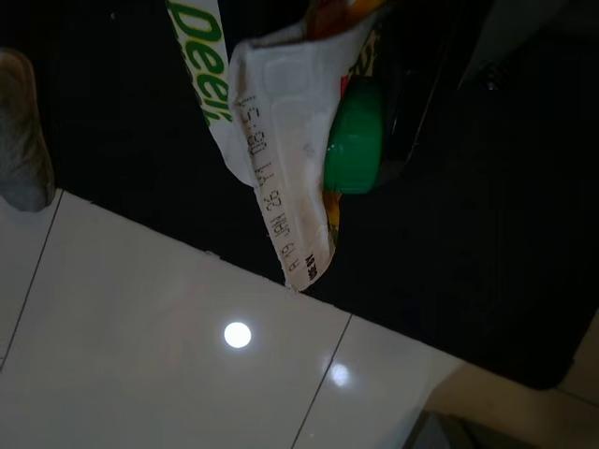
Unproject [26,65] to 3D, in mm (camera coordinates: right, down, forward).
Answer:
(-472, -286, 633)

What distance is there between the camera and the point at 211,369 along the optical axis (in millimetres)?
704

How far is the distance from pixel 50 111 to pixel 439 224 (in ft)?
2.392

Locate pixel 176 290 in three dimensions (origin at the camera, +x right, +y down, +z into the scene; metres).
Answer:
(-0.229, 0.111, 0.687)

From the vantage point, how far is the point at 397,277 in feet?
2.307

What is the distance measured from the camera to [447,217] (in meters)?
0.677

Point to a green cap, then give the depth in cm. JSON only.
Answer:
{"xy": [356, 137], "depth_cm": 7.4}

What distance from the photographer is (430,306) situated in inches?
27.73

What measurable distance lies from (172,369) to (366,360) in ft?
1.215

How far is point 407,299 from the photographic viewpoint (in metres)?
0.706

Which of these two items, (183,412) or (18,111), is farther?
(183,412)

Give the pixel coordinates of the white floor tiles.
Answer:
(139, 317)

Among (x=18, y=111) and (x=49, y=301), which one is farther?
(x=49, y=301)

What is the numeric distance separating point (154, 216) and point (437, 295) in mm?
546

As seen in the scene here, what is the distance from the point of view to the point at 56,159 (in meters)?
0.662

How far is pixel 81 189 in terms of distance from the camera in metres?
0.668

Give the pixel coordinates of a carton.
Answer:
(282,140)

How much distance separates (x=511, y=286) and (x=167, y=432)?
71.8 centimetres

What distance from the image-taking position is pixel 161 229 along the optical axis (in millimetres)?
675
